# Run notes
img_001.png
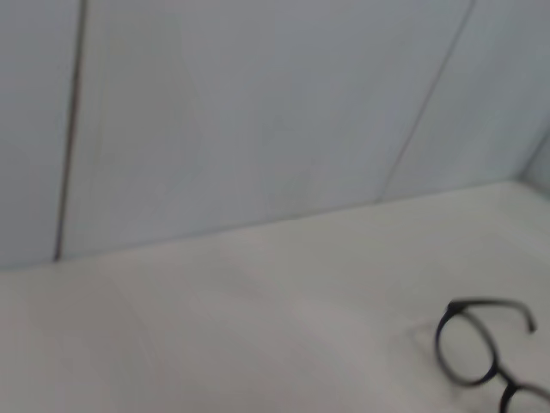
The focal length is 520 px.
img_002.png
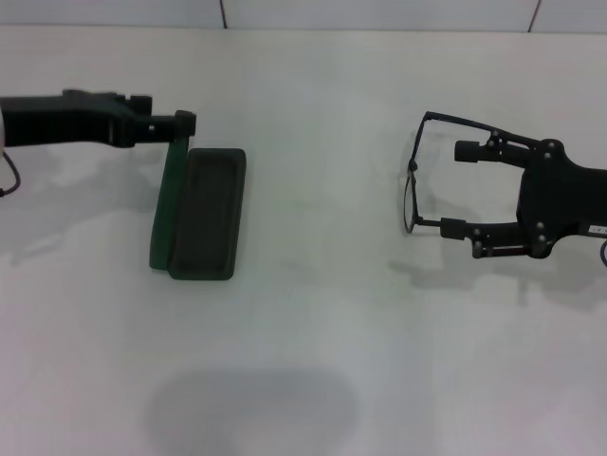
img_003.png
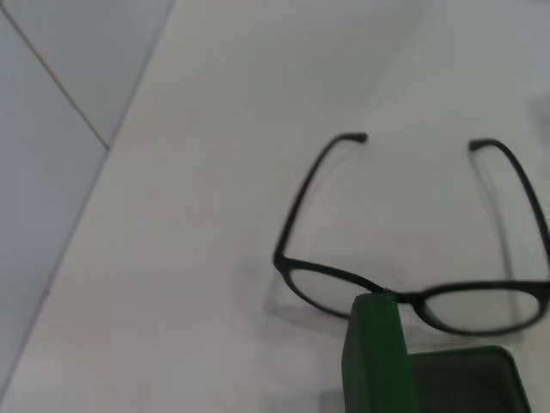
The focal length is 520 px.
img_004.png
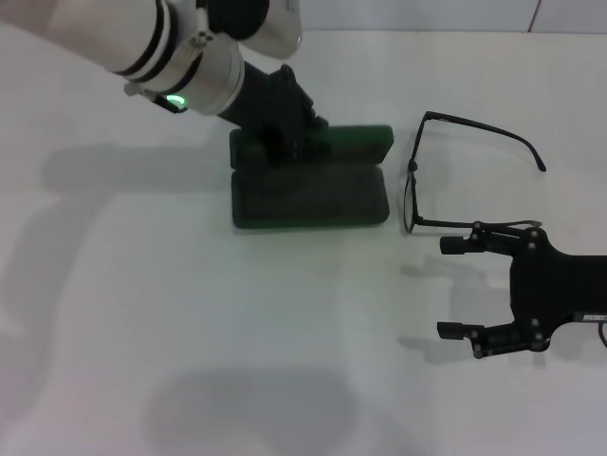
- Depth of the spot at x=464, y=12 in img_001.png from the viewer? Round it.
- ~53 centimetres
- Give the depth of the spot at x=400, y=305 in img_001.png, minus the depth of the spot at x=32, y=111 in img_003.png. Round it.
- 12 centimetres
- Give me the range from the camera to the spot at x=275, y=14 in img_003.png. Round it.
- ~51 centimetres
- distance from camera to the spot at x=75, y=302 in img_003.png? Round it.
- ~37 centimetres
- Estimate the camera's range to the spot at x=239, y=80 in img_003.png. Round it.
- ~47 centimetres
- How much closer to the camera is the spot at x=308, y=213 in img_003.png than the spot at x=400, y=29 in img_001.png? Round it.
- 12 centimetres
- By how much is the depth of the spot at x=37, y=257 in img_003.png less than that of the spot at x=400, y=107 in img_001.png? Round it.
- 18 centimetres
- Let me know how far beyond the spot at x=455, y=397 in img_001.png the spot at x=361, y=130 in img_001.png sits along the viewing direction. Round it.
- ~12 centimetres
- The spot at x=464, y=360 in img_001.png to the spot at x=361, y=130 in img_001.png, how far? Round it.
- ~24 centimetres
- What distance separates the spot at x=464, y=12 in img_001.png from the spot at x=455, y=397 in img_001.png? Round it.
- ~37 centimetres
